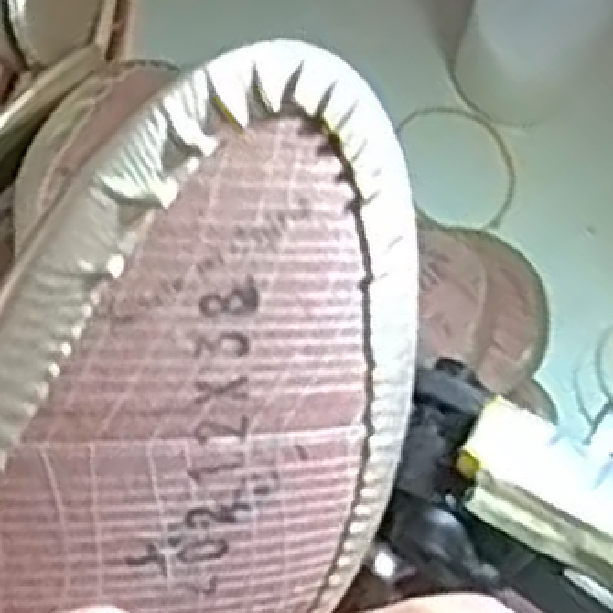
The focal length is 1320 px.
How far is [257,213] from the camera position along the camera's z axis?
199mm

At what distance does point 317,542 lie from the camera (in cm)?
22.6

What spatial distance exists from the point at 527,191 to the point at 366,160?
0.399 m

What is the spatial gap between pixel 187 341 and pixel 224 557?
1.56 inches

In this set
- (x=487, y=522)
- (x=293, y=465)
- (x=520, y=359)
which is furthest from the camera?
(x=520, y=359)

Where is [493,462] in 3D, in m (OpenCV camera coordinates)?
(0.048, 0.040, 0.345)

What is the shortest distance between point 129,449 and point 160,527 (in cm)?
1.6

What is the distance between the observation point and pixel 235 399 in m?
0.206

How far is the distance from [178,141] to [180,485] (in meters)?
0.054

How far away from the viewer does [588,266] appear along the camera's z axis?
57.7 centimetres

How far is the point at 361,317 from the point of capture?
213mm

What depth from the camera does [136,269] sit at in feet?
0.634

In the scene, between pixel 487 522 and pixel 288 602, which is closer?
pixel 288 602

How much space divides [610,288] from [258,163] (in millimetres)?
398

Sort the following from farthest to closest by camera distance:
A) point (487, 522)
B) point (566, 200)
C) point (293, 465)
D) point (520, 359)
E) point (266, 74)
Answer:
point (566, 200) → point (520, 359) → point (487, 522) → point (293, 465) → point (266, 74)

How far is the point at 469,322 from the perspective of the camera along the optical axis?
0.491 metres

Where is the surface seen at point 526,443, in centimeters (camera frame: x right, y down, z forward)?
(5.7, 3.6, 34.8)

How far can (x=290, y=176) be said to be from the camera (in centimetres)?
20.0

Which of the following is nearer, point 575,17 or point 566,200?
point 575,17

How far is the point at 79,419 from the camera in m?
0.196

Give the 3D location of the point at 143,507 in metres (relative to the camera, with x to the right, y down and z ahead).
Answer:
(-0.025, 0.031, 0.206)

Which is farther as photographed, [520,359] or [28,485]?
[520,359]

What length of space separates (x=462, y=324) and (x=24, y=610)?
302 millimetres
